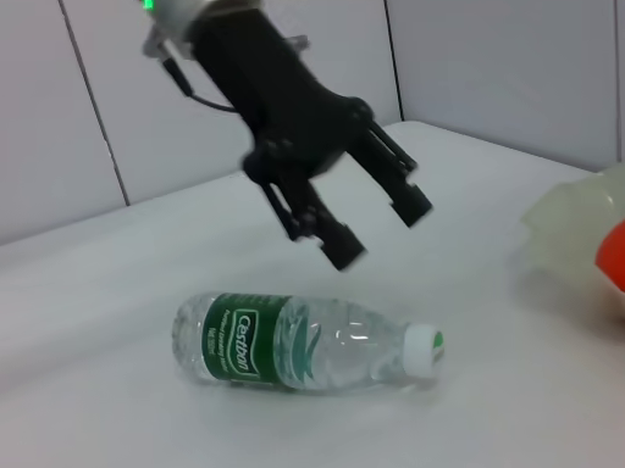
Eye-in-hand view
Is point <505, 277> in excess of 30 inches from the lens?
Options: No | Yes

No

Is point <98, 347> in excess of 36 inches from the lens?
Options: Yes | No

No

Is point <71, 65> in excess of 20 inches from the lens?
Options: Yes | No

Yes

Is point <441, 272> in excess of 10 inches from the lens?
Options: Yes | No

Yes

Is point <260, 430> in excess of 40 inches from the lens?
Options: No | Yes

No

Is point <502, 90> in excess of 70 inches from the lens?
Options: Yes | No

No

